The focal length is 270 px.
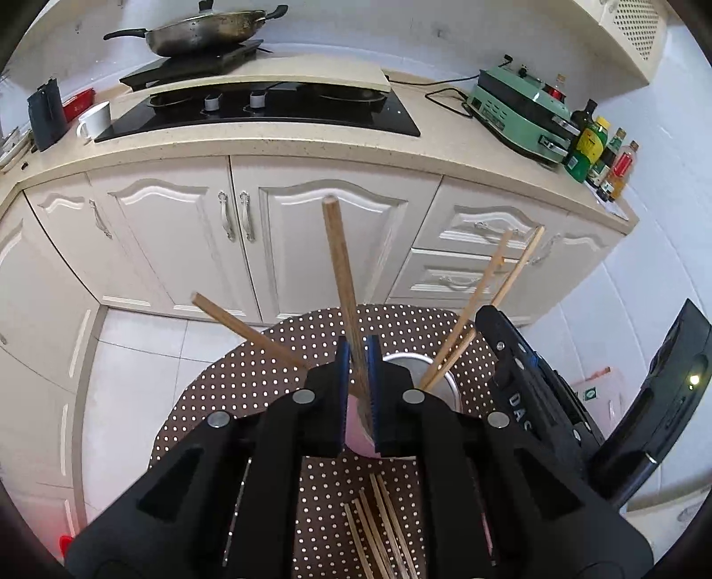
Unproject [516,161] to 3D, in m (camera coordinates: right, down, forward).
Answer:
(0.375, -0.269, 0.532)

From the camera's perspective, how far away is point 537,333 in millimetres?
1075

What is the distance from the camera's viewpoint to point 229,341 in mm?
941

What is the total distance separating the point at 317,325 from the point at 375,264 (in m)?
0.399

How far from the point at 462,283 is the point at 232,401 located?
0.711 meters

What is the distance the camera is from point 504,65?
665mm

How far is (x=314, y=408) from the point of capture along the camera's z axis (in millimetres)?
70

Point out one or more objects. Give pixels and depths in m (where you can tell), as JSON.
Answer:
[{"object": "dotted table", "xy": [249, 382], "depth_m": 0.255}, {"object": "thick wooden chopstick", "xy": [340, 276]}, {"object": "hob", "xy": [266, 106], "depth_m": 0.449}, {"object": "pink cup", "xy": [356, 440]}, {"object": "wok", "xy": [200, 35]}, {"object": "green appliance", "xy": [520, 106], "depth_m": 0.490}]

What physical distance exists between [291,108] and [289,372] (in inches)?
18.41

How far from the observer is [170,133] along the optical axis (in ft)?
1.231

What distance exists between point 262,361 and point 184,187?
0.401 meters

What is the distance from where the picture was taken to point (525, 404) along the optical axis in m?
0.082

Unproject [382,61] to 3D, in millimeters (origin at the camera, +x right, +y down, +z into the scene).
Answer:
(81, -711, 711)

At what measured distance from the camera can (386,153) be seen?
42.9 cm

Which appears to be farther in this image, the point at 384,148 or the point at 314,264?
the point at 314,264

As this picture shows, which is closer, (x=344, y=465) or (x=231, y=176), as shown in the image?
(x=344, y=465)

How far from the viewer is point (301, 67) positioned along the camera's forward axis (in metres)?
0.457

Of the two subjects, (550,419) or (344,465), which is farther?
(344,465)
